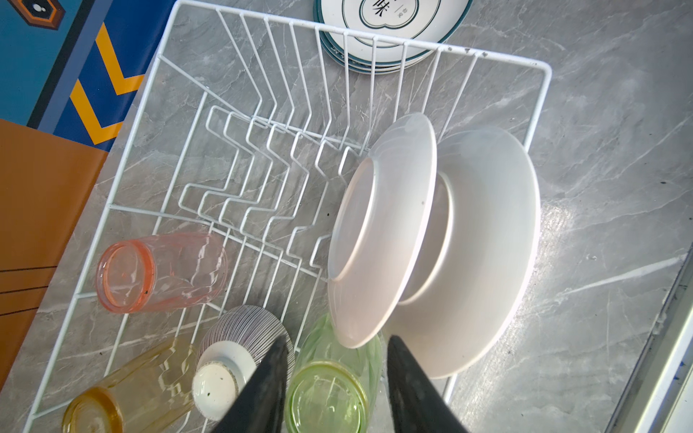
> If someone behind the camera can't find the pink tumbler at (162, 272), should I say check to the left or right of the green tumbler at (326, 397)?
left
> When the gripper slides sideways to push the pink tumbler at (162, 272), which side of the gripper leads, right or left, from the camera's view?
left
